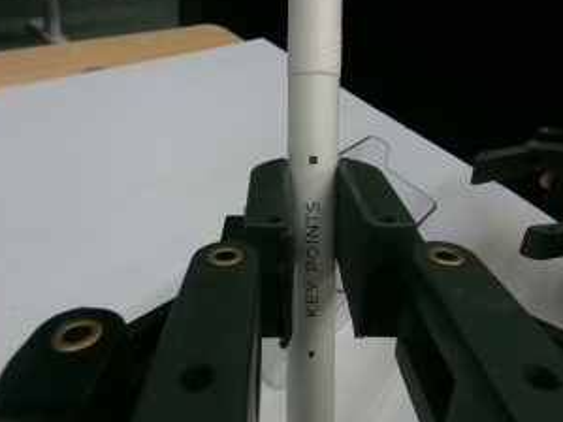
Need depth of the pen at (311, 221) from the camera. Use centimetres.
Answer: ~10.0 cm.
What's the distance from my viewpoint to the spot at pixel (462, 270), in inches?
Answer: ~2.6 in.
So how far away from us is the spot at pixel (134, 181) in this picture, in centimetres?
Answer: ~33.0 cm.
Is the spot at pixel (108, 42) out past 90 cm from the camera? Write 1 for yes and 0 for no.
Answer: 0
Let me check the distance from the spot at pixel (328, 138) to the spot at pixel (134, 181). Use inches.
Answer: ~10.5 in.
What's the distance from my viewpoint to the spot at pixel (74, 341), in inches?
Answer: ~2.3 in.
